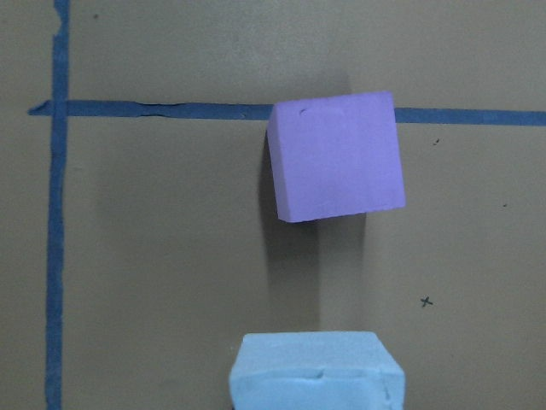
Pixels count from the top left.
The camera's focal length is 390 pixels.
### Tell me the distance between the camera and pixel x=98, y=308.
Roughly 26.4cm.

### Tell me the distance between the camera and pixel x=37, y=19.
Roughly 26.5cm.

### Tell me the distance between the camera and pixel x=81, y=68.
Roughly 26.6cm.

### Tell me the distance between the camera and pixel x=366, y=63.
Roughly 28.0cm.

### Tell me the distance between the camera and pixel x=141, y=239.
Roughly 26.6cm.

### Tell me the distance between the camera and pixel x=452, y=234.
Roughly 28.3cm.

